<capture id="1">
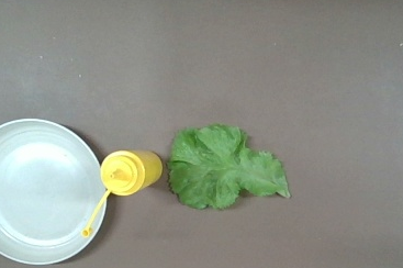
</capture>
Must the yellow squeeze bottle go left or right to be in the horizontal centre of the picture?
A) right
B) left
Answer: A) right
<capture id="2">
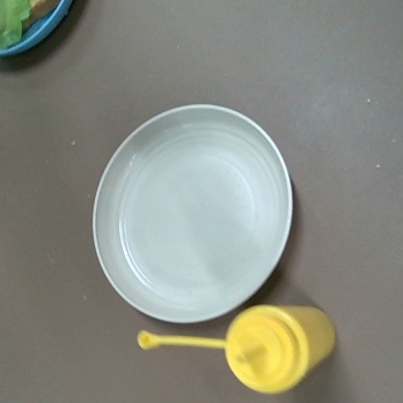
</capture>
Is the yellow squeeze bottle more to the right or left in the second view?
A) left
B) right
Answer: B) right
